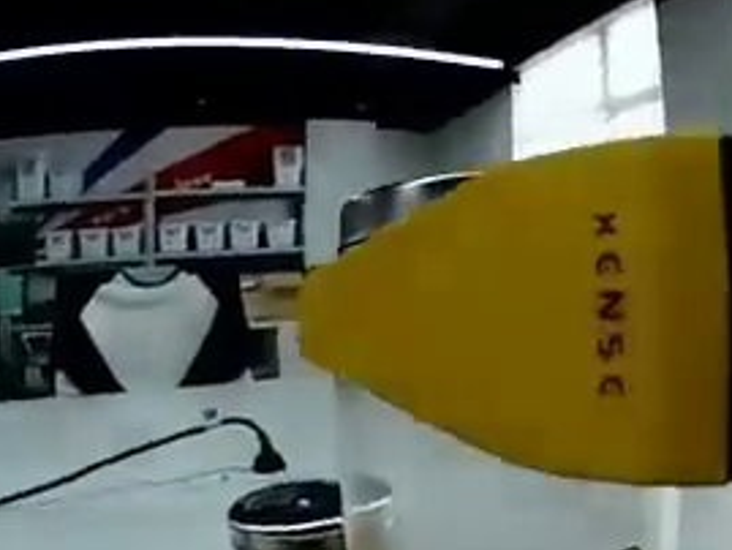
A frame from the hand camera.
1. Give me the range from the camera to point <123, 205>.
16.0 feet
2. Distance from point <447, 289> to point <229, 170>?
17.6 feet
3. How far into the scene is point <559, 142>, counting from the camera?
12.4 feet
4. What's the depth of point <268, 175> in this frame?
17.1 feet
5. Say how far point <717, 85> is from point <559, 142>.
4.9 feet
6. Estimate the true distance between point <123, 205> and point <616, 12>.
13.9 feet
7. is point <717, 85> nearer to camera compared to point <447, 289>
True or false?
False
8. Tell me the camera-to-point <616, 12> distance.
10.0 feet
